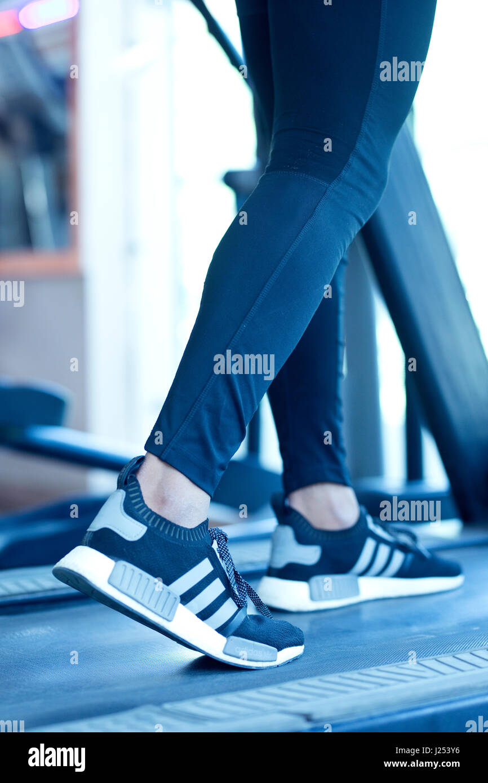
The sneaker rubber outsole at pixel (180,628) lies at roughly 1.2 m from the camera.
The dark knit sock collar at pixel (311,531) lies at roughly 1.5 m from the camera.
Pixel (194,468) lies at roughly 1.2 m from the camera.
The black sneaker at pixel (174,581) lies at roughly 1.2 m from the camera.
